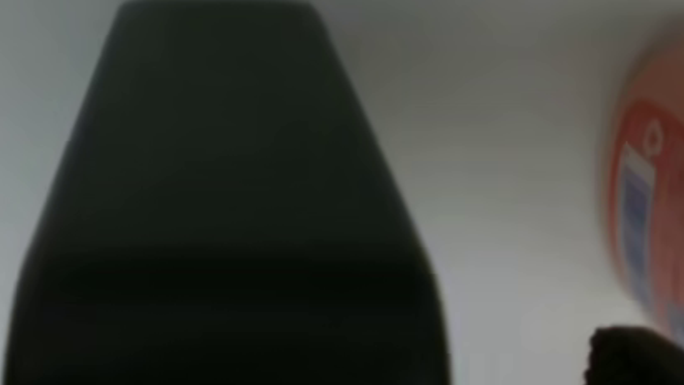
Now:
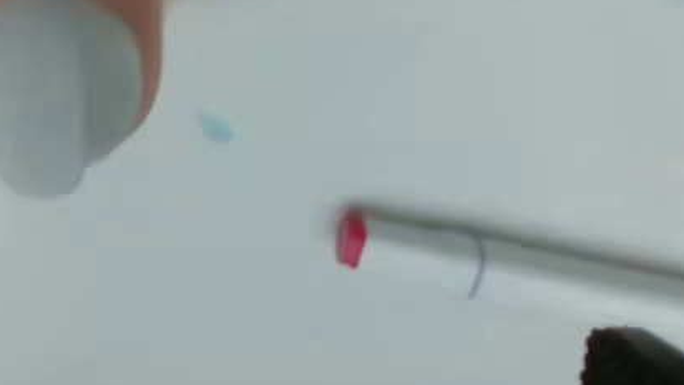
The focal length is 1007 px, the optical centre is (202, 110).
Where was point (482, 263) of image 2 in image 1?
out of view
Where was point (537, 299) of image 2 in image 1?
out of view
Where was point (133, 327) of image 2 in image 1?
out of view
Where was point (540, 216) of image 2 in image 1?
out of view
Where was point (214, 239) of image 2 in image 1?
out of view
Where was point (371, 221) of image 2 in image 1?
out of view
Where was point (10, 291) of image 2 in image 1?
out of view
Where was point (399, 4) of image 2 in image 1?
out of view
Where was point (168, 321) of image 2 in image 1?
out of view
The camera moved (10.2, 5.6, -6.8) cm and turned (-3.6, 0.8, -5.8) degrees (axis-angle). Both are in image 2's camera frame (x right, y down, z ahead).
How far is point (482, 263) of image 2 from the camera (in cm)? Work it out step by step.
In image 1: out of view, so can't triangulate
Estimated depth: about 29.9 cm
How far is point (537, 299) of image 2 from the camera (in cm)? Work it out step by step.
In image 1: out of view, so can't triangulate
Estimated depth: about 30.2 cm
